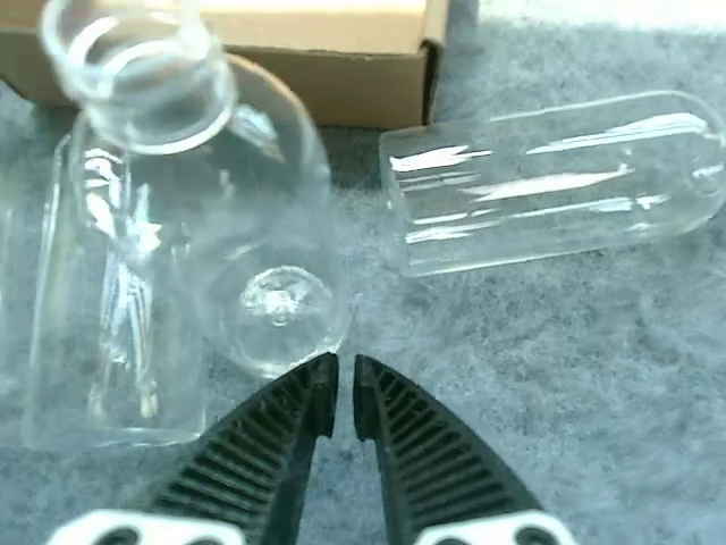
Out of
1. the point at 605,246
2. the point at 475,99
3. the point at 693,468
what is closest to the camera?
the point at 693,468

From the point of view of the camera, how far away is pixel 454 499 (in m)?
0.083

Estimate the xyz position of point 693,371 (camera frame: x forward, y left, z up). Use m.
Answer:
(0.149, -0.092, -0.029)

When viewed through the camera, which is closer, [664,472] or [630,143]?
[664,472]

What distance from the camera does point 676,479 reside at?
0.460ft

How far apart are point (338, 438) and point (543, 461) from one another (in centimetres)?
5.8

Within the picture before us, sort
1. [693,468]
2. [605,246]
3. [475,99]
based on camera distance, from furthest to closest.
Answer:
[475,99], [605,246], [693,468]

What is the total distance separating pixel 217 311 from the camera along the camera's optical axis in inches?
6.39

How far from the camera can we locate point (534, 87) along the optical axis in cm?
18.3

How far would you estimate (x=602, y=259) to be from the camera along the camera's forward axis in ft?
0.529

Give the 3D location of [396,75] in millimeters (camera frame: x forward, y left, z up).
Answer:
(149, -6, 57)

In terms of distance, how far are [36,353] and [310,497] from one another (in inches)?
3.85

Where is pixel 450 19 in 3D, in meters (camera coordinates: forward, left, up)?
(0.195, -0.029, 0.096)

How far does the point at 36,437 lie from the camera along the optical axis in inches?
6.04

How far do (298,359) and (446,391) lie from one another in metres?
0.046

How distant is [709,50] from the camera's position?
184 millimetres

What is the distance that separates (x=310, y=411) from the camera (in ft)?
0.356

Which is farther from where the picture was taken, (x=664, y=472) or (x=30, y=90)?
(x=30, y=90)

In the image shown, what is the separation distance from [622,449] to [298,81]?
14.3cm

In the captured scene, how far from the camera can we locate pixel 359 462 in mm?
146

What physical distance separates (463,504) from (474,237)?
98 millimetres

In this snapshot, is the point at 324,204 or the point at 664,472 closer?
the point at 664,472

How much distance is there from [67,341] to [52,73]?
88mm
